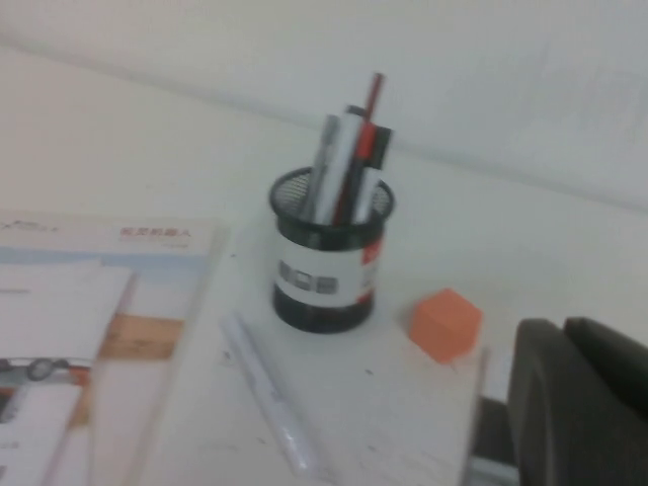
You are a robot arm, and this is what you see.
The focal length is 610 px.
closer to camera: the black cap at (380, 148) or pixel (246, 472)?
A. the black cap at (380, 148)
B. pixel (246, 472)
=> B.
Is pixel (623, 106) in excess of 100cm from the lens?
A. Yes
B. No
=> B.
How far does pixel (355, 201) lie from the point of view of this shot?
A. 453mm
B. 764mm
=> A.
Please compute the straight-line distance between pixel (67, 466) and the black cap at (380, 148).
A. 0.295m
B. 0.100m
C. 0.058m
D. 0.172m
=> A.
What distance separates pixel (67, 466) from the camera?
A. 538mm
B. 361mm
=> B.
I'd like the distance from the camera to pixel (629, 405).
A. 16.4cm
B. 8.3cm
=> B.
